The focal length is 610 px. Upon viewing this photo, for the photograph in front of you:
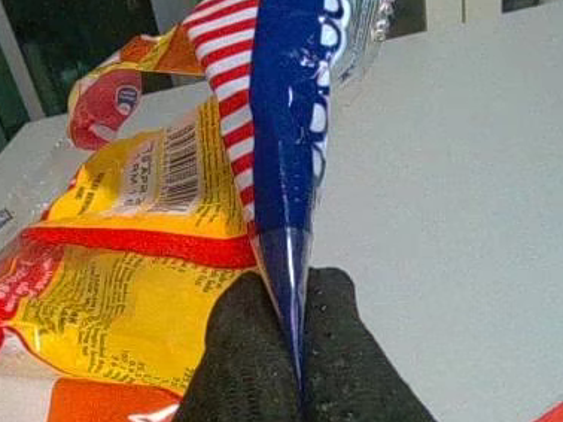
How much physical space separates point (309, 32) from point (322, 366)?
0.058 meters

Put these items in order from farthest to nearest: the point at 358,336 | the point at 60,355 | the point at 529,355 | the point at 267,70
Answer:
the point at 529,355 → the point at 60,355 → the point at 267,70 → the point at 358,336

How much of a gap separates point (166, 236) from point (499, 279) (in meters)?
0.196

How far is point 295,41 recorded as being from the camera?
103 mm

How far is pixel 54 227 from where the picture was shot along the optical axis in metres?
0.155

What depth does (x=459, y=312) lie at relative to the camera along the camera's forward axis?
270 mm

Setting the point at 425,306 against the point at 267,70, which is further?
the point at 425,306

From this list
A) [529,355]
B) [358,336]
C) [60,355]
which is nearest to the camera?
[358,336]

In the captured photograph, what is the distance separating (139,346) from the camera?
128mm

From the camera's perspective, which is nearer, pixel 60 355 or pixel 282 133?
pixel 282 133

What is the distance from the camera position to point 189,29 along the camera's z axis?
11.7 cm

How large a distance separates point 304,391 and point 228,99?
54 millimetres

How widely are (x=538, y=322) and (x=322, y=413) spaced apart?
0.711 feet

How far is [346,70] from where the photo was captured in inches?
4.23

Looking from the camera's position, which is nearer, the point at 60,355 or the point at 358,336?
the point at 358,336

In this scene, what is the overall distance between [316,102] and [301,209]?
0.064ft

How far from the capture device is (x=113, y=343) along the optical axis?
13.1cm

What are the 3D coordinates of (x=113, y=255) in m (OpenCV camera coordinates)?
(-0.041, 0.011, 0.145)

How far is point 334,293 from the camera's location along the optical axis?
87 mm

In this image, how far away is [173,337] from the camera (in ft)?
0.409

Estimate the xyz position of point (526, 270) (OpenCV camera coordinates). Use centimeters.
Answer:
(11.2, 2.8, 28.7)

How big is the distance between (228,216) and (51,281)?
0.175 ft

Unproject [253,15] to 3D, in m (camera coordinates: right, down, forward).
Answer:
(-0.005, -0.034, 0.110)
